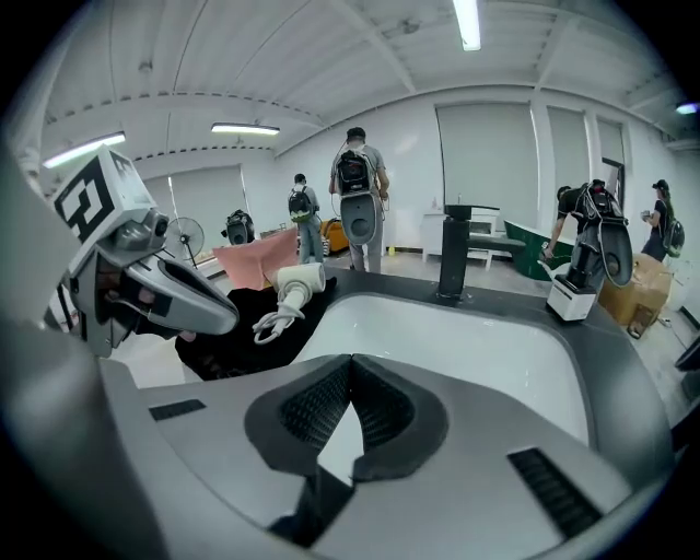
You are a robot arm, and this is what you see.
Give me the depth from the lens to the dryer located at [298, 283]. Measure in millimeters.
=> about 325 mm
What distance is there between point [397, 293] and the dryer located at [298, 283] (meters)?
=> about 0.217 m
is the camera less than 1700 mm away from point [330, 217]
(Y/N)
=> N
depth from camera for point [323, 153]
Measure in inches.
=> about 124.6 in
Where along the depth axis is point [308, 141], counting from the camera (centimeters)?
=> about 320.6 cm
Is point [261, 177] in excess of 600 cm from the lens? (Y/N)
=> N
